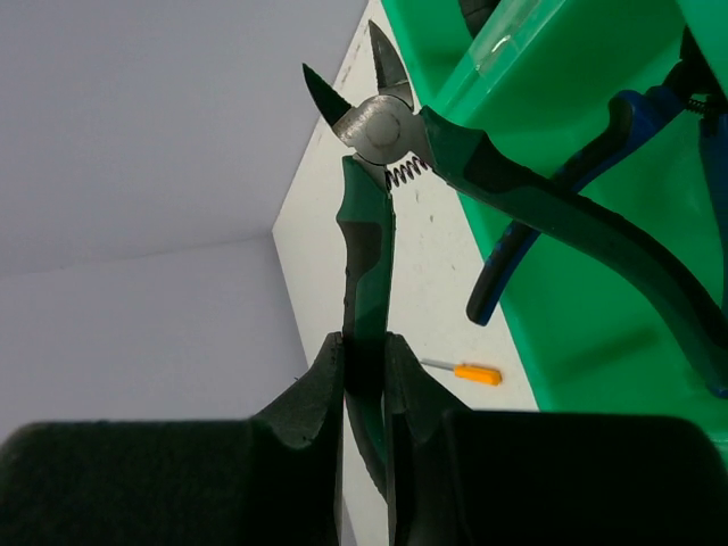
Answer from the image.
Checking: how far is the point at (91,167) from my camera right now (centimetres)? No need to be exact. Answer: 55
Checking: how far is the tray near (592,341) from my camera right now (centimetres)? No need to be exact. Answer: 20
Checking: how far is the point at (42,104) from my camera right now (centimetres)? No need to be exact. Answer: 43
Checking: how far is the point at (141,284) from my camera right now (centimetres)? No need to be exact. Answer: 85
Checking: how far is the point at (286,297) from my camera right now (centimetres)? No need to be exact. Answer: 93
